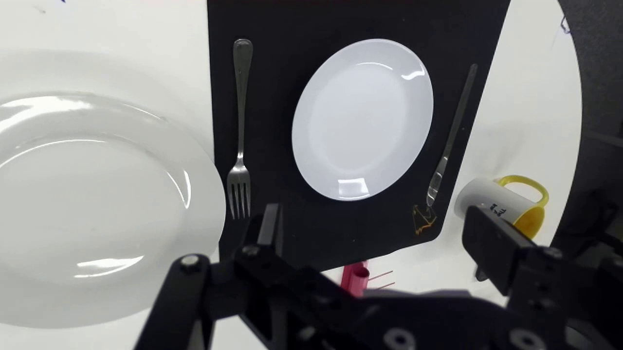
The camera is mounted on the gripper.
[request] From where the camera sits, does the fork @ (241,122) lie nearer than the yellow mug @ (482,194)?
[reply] Yep
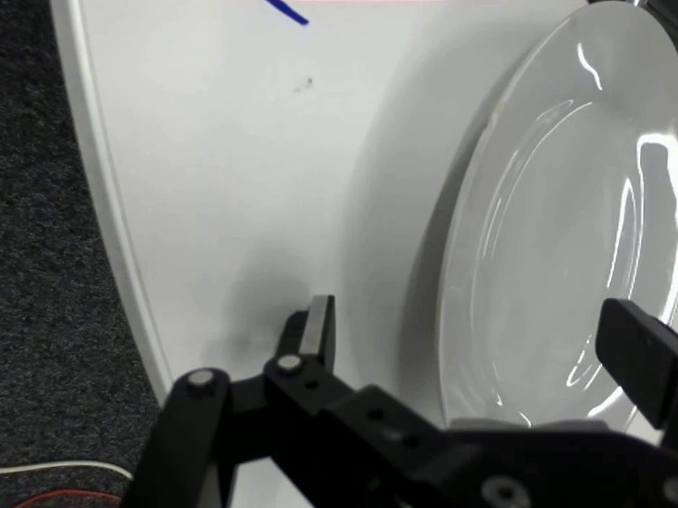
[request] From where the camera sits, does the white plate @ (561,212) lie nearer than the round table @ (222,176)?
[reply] Nope
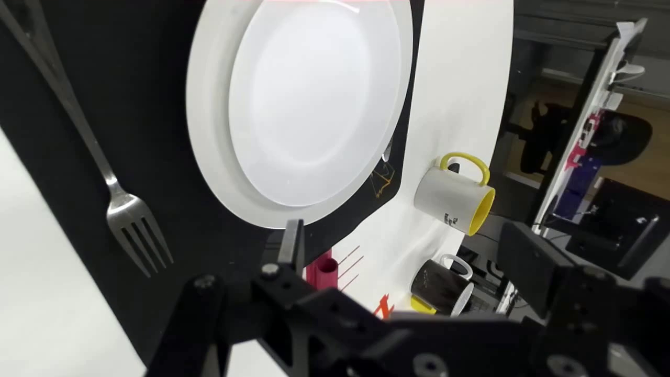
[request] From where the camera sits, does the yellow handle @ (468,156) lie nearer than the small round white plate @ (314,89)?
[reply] Nope
